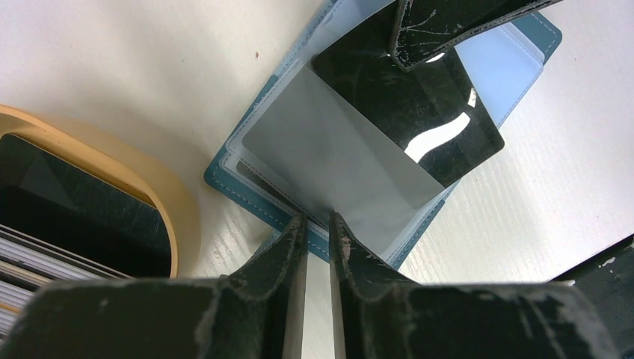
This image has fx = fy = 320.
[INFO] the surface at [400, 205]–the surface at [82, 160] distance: 14.2cm.
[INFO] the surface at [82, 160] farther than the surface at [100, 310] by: 10.4cm.
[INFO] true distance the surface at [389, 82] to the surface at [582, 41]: 11.0cm.
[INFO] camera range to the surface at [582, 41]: 16.4cm.
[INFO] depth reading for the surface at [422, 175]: 15.3cm.
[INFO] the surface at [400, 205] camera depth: 15.5cm.
